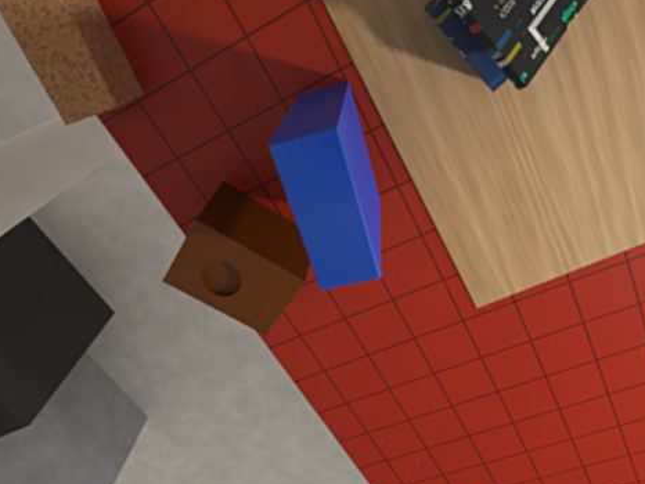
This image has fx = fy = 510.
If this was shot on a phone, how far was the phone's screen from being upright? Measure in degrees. 62
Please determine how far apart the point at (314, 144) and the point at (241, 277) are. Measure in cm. 11.6
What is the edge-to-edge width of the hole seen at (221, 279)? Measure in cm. 2.5
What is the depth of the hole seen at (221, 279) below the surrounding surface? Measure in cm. 0.4
